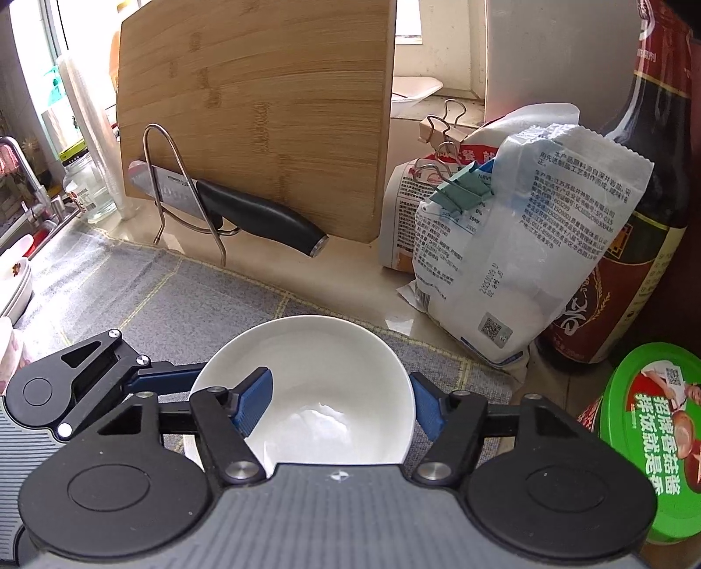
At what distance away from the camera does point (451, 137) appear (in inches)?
7.56

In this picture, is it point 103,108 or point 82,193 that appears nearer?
point 103,108

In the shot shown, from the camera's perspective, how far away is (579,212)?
0.112 meters

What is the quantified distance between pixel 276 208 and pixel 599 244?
200 mm

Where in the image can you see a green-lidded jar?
[649,438]

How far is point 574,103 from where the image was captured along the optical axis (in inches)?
5.85

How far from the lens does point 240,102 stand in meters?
0.214

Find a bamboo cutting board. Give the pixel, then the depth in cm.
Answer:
[254, 110], 21.2 cm

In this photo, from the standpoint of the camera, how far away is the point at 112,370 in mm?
137

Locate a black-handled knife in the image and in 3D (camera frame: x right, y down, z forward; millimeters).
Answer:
[259, 215], at (-58, -62, 227)

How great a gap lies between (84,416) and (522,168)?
235 millimetres

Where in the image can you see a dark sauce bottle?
[649,197]

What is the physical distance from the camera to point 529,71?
0.511 feet

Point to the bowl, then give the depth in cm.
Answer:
(316,385), 16.1 cm

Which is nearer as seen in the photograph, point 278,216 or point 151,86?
point 278,216

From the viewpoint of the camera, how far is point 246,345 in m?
0.159

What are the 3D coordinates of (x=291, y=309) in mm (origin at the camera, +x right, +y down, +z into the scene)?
(-38, 7, 256)

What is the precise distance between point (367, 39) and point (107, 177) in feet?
1.437

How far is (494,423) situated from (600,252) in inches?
3.89

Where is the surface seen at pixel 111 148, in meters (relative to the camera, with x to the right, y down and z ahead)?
(-0.336, -0.226, 0.356)

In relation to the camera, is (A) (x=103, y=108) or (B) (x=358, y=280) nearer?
(B) (x=358, y=280)

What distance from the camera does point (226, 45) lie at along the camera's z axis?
0.633ft
